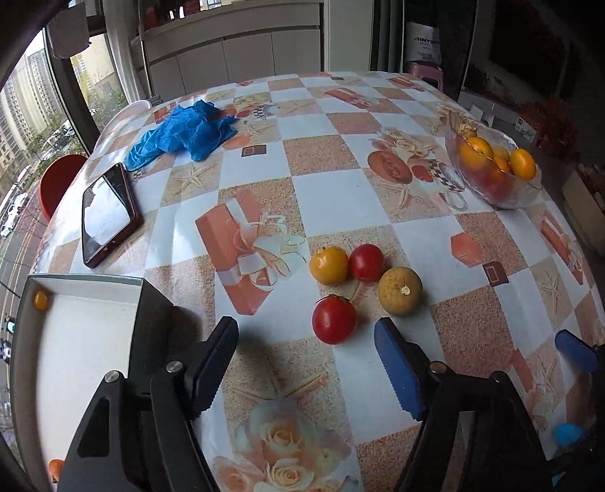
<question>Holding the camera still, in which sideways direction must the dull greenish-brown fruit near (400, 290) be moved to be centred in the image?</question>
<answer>left</answer>
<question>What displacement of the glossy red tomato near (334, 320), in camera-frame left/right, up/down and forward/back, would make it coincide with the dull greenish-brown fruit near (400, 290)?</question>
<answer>1.3 inches to the right, 0.5 inches up, 0.1 inches forward</answer>
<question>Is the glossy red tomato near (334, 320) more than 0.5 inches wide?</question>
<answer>yes</answer>
